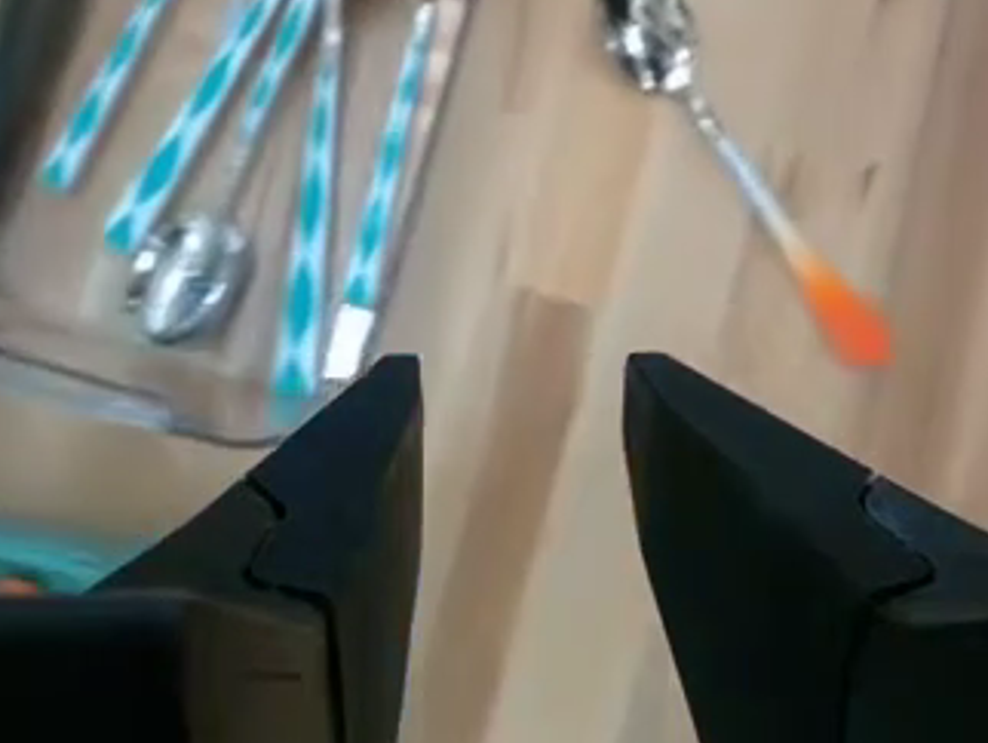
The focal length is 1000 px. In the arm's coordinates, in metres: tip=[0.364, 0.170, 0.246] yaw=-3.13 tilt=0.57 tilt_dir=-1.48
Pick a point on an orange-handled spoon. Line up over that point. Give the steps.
Orange-handled spoon: pixel (645, 13)
Spot straight below the gripper: (505, 434)
Offset right in the image ≈ 0.053 m
Offset up in the image ≈ 0.145 m
Image right, in the arm's axes = (cos(yaw), sin(yaw)) = (cos(-3.13), sin(-3.13)) = (-1.000, -0.012)
Image up, in the arm's axes = (-sin(yaw), cos(yaw)) = (0.012, -1.000)
Move = offset right × image right + offset up × image up = 0.053 × (-1.000, -0.012) + 0.145 × (0.012, -1.000) = (-0.051, -0.146) m
New position = tip + move = (0.364, 0.170) + (-0.051, -0.146) = (0.313, 0.024) m
Length of the move = √((-0.051)² + (-0.146)²) = 0.155 m
Lined up already (within 0.02 m)? 0.155 ≥ 0.02, so no
